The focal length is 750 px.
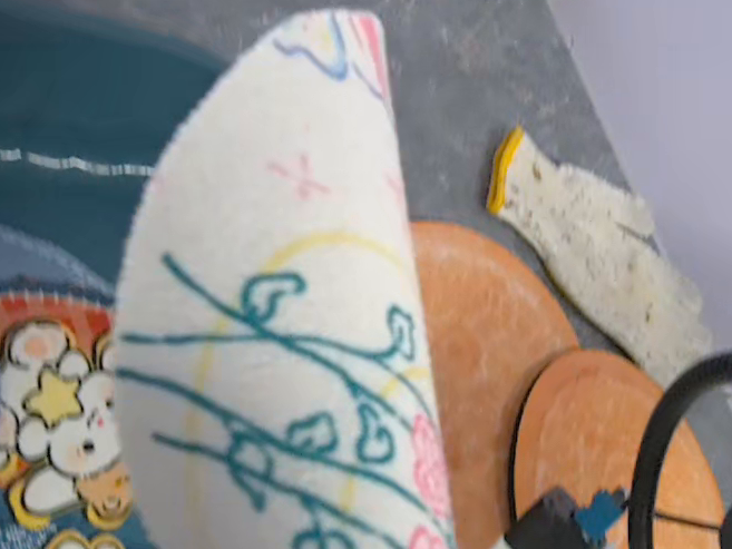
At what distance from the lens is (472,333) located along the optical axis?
456mm

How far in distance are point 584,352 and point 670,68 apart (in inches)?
10.40

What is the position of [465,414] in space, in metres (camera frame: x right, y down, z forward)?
(0.059, 0.077, 0.426)

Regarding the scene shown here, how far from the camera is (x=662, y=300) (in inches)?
22.54

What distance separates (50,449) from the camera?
298 millimetres

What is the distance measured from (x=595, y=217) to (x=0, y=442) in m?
0.43

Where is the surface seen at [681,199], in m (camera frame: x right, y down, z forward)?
(0.267, -0.056, 0.625)

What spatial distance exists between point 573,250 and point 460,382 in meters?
0.15

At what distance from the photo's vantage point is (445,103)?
53.8cm

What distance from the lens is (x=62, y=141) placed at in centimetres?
35.4

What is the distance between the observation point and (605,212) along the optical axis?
0.57 metres

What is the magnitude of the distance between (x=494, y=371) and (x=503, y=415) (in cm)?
2.7

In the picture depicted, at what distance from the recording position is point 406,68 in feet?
1.74

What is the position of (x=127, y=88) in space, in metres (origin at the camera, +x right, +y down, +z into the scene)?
(-0.100, -0.072, 0.344)

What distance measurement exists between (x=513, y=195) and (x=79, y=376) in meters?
0.31

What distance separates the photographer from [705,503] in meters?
0.51

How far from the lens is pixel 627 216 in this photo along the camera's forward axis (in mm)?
592
